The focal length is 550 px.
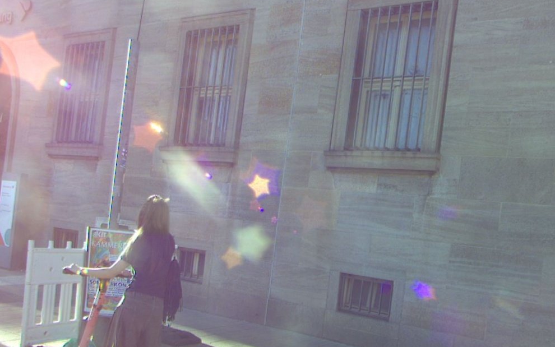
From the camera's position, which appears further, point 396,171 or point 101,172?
point 101,172

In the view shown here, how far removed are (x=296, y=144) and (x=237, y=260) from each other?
1983 millimetres

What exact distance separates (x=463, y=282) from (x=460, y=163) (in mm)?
1453

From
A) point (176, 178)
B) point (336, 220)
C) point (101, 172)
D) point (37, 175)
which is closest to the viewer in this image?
point (336, 220)

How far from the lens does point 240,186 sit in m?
8.90

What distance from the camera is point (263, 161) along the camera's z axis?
8718 mm

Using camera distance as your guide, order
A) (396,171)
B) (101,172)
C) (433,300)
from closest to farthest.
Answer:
1. (433,300)
2. (396,171)
3. (101,172)

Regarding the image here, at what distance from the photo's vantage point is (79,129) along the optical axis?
11.9m

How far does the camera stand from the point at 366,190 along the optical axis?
7.59m

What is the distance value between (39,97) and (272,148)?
20.8ft

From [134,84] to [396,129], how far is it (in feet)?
11.8

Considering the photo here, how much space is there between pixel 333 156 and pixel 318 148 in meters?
0.38

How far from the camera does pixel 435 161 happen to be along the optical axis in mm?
7019

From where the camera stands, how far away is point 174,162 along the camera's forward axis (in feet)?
31.9

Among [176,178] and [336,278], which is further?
[176,178]

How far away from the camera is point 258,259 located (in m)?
8.46

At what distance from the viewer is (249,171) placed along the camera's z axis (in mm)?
8866

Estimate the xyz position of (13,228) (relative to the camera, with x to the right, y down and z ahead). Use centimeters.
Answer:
(-537, 112, 1167)

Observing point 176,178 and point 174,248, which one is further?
point 176,178

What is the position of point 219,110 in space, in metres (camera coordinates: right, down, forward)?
(-0.94, -0.97, 9.45)

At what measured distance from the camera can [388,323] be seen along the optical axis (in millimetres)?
7096

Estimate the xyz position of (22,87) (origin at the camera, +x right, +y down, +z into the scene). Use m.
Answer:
(-5.54, -1.76, 12.89)

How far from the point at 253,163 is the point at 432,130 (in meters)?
2.93
